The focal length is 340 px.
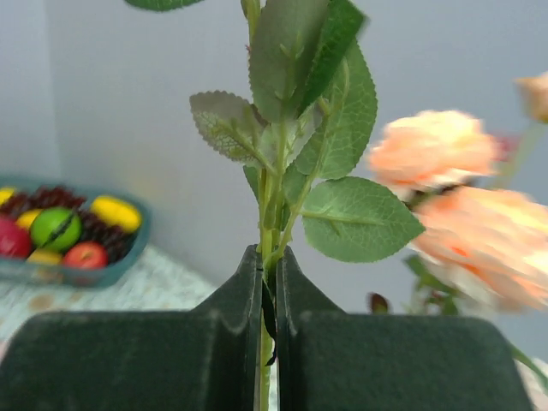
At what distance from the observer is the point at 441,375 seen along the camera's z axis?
1.18 inches

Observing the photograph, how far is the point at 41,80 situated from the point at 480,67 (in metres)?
0.819

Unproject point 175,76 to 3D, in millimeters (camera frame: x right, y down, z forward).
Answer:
(-178, -239, 602)

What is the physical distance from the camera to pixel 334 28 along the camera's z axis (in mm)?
90

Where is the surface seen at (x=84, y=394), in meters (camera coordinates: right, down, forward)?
(-0.017, 0.016, 0.029)

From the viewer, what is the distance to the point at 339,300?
65.6cm

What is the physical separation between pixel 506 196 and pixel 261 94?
0.489 ft

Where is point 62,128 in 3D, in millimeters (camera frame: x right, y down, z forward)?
(-499, -192, 787)

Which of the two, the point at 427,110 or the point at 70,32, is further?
the point at 70,32

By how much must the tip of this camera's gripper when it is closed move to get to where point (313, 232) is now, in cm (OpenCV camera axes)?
(1.6, -1.0, -2.3)

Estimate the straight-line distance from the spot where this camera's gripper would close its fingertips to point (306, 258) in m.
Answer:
0.506

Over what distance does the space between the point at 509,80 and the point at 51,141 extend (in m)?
0.915

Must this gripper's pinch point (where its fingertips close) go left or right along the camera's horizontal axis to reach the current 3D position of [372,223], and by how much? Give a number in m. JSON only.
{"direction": "right", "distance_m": 0.037}

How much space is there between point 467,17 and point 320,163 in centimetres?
40.0

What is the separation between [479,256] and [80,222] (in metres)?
0.702

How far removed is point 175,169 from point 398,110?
1.453ft

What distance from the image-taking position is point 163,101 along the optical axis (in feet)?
2.081

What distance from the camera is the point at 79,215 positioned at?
2.257 ft

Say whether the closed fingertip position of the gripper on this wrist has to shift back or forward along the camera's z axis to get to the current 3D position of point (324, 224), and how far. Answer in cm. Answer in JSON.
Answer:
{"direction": "back", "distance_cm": 2.5}

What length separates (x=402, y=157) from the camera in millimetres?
192

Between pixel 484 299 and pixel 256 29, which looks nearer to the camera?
pixel 256 29

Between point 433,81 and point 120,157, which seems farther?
point 120,157

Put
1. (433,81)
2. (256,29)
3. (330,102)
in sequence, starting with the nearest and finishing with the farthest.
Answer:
(256,29), (330,102), (433,81)

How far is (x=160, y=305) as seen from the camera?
67.9cm

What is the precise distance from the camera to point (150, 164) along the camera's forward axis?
0.716 meters

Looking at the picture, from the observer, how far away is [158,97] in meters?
0.636

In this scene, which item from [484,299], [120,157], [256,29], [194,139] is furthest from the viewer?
[120,157]
